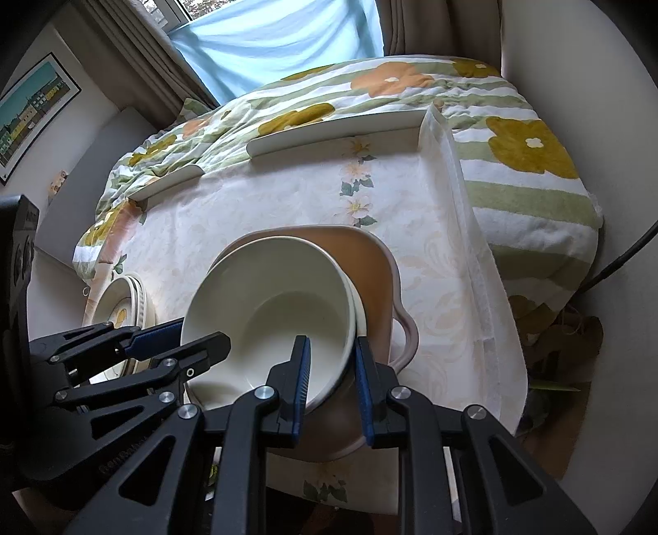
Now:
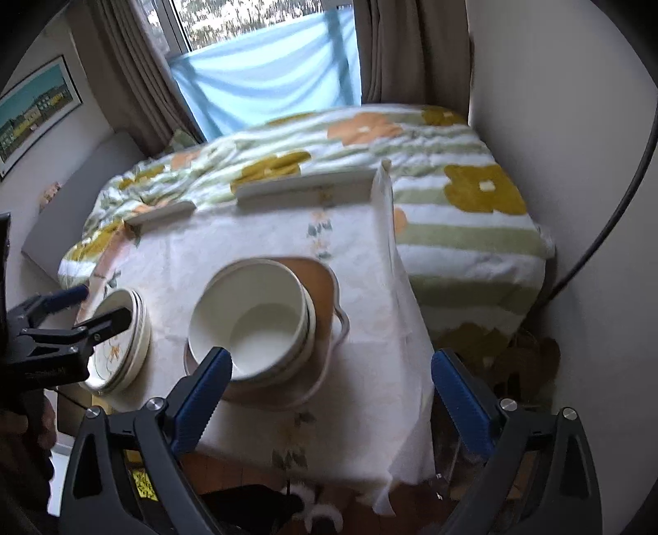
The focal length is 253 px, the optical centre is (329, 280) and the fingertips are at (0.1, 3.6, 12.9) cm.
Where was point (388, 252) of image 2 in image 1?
[455, 217]
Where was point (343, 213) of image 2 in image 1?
[384, 166]
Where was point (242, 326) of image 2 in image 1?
[259, 325]
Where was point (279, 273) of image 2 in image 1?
[307, 252]
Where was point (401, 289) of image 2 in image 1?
[481, 272]
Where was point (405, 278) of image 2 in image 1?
[486, 258]
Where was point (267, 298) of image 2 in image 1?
[292, 285]
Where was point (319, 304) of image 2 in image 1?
[367, 300]
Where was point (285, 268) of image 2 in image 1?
[315, 246]
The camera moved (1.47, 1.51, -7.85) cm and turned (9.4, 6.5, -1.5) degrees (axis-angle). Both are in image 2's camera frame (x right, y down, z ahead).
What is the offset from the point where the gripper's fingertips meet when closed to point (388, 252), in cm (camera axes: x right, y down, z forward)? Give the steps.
Same point in image 1: (455, 217)
Lens distortion: too large to triangulate
Depth by eye ~ 29.2 cm
Right of the camera ~ 7.0 cm
Down from the camera ~ -3.3 cm
From the fingertips = (right, down, depth) - fingertips = (7.0, -3.3, 29.2) - (0.1, 3.6, 12.9) = (6.9, -6.9, 16.3) cm
Would closing now pinch that exact spot? no
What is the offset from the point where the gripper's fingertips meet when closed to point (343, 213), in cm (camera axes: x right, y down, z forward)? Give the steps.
Same point in image 1: (384, 166)
Lens distortion: too large to triangulate
Depth by eye ~ 35.7 cm
Right of the camera ~ 2.0 cm
Down from the camera ~ -9.7 cm
From the fingertips = (right, down, depth) - fingertips = (2.0, -9.7, 35.7) - (0.1, 3.6, 12.9) = (1.9, -13.3, 22.8) cm
Would closing now pinch that exact spot? no
